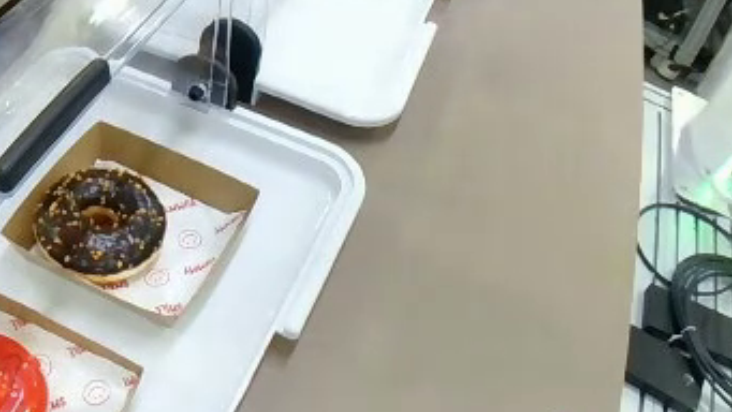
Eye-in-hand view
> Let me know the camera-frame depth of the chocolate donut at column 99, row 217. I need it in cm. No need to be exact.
54 centimetres
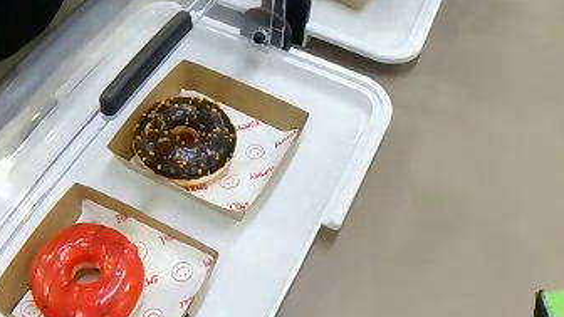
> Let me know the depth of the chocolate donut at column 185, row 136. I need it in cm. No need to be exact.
54 centimetres
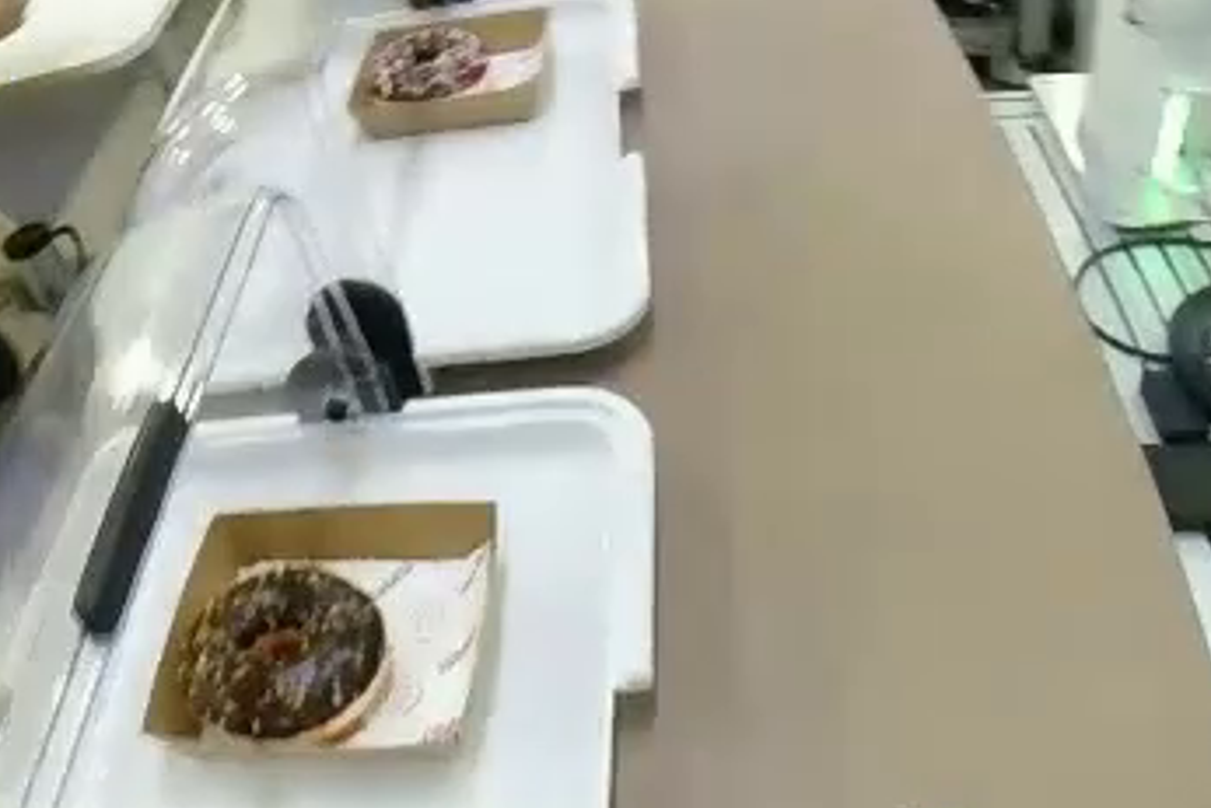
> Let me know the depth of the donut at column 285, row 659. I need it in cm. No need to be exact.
54 centimetres
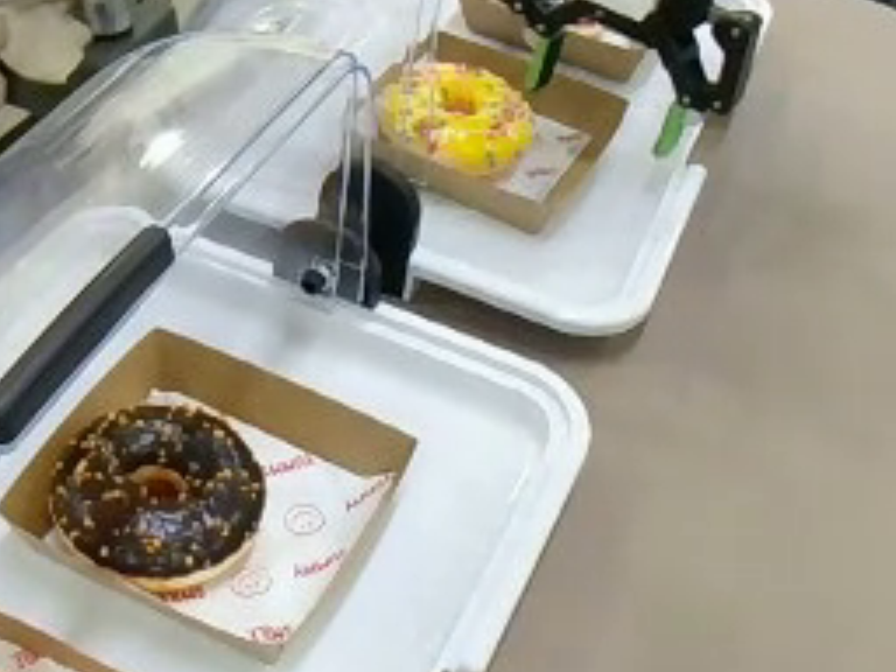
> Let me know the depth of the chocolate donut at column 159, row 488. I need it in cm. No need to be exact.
54 centimetres
